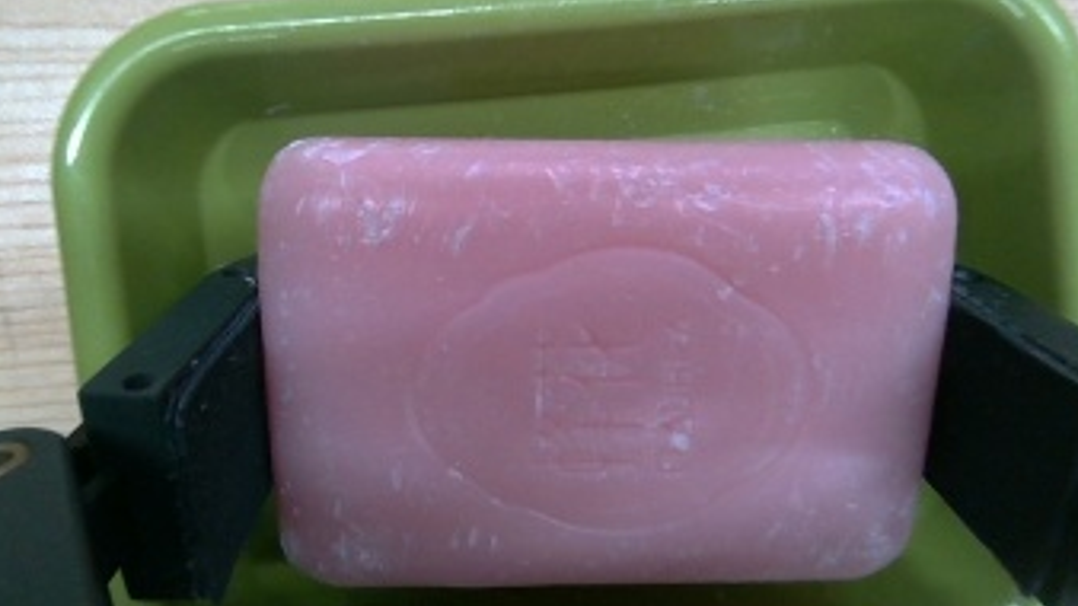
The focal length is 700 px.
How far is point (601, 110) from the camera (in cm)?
10.7
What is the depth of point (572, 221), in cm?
6.9
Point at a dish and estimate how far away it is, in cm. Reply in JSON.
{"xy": [559, 71], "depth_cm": 9.6}
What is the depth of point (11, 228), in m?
0.114
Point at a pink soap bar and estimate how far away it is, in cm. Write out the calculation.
Pixel: (607, 358)
Edge pixels: (266, 363), (936, 363)
Apparent size = 936 - 266 = 670 px
Real size ≈ 7.3 cm
Depth = focal length · real size / apparent size = 700 · 7.3 / 670 = 7.6 cm
